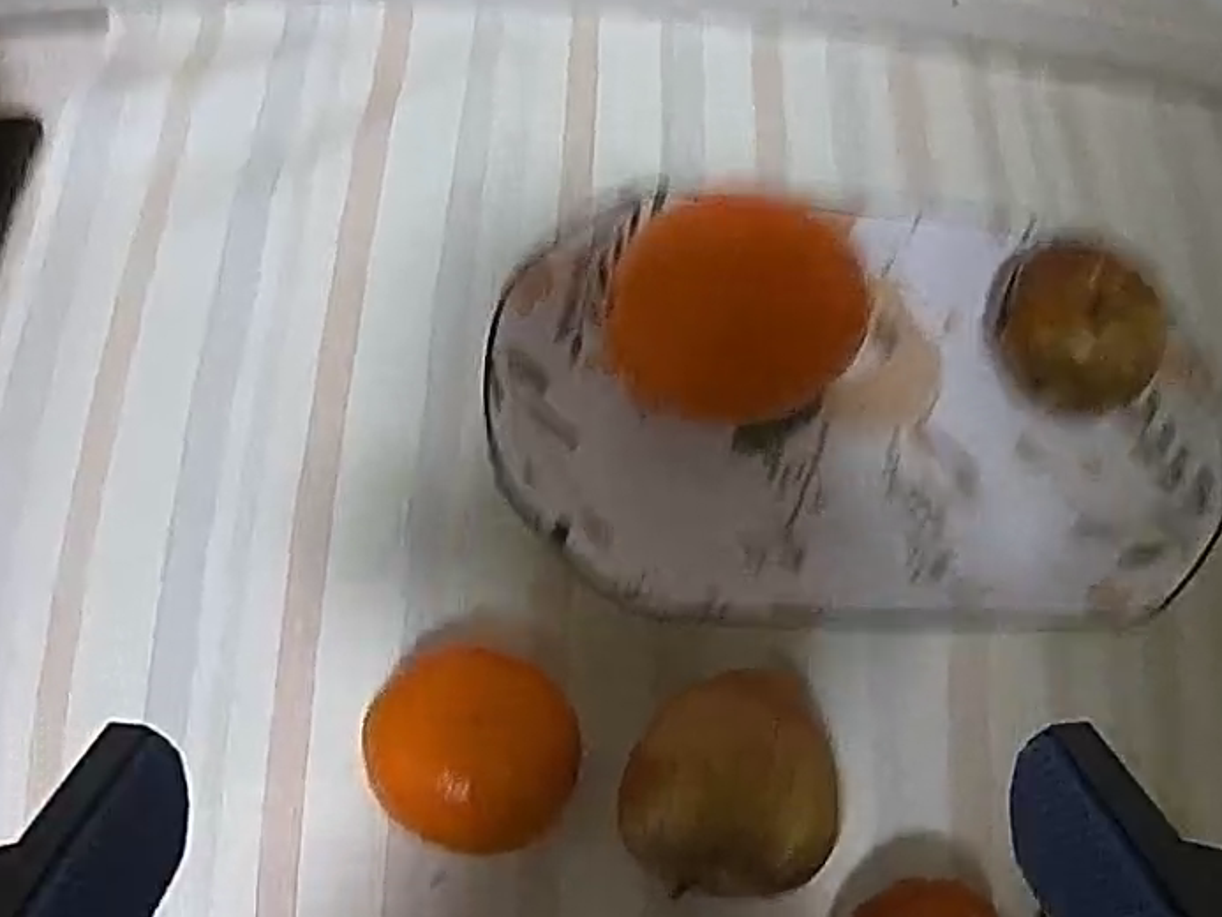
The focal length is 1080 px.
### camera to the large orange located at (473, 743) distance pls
The camera is 28.4 centimeters from the large orange located at (473, 743).

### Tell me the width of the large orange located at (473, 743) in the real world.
Just about 6.1 centimeters.

